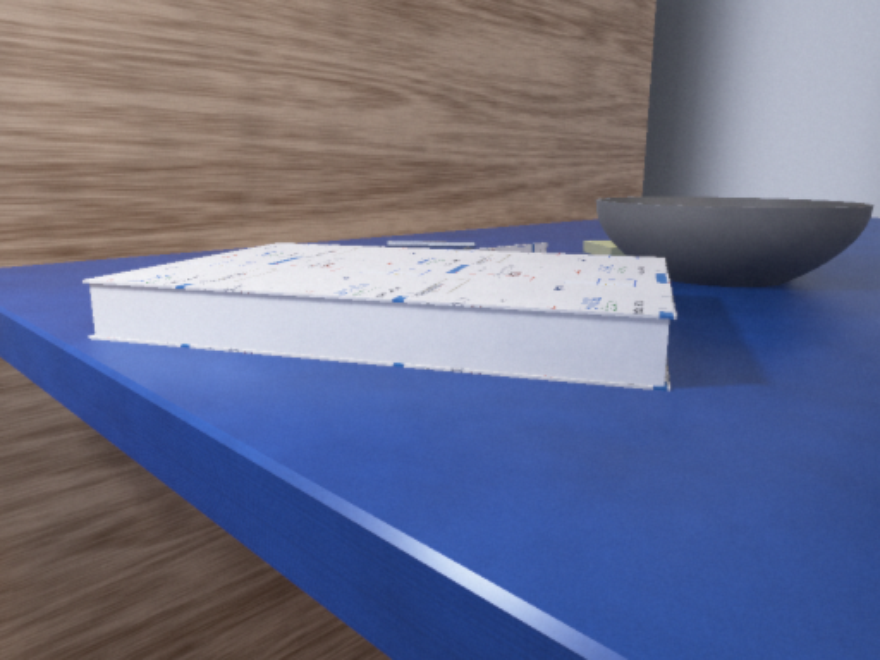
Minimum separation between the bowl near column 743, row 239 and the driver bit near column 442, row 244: 0.146 m
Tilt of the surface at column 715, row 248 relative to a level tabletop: 53°
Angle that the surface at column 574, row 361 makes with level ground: 90°
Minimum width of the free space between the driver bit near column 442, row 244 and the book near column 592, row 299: 0.203 m
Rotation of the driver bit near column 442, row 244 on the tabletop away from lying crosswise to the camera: 6°
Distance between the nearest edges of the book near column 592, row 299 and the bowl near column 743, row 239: 0.037 m
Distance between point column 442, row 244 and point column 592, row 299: 0.381 m
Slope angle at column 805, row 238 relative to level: 63°
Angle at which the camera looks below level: 13°
